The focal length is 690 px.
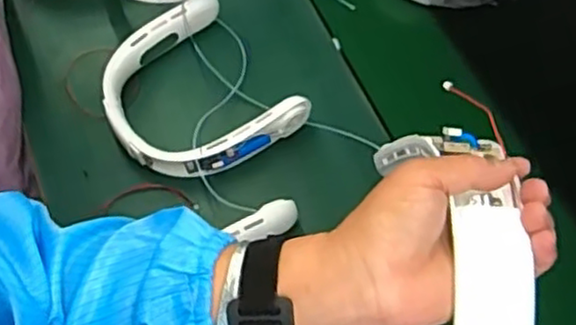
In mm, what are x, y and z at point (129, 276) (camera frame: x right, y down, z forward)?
(-90, 65, 389)

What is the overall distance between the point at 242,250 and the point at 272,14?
61.2 centimetres

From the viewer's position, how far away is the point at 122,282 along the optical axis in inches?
15.32

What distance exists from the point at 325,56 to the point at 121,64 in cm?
27.5

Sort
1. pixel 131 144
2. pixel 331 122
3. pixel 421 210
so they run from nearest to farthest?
pixel 421 210
pixel 131 144
pixel 331 122

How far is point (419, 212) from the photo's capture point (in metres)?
0.361

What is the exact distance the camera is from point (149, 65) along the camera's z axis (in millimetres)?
863

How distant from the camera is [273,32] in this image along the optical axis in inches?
37.00

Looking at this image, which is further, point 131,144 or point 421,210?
point 131,144

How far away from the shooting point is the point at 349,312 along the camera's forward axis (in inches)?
14.18

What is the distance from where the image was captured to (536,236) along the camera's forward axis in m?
0.372

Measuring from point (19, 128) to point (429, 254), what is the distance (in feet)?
1.947

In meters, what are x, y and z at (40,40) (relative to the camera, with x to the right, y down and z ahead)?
(-0.340, -0.167, 0.921)

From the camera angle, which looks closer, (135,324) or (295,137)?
(135,324)

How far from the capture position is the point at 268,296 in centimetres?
36.9

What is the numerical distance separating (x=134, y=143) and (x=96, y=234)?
0.368 m

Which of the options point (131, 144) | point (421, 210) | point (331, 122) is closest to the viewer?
point (421, 210)

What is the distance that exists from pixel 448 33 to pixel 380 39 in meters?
0.089

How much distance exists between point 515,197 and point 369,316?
108 mm

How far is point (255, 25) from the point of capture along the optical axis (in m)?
0.943

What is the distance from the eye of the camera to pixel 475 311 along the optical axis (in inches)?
14.58

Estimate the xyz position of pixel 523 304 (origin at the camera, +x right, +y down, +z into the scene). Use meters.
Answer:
(0.125, 0.075, 0.375)

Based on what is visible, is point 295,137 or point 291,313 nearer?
point 291,313
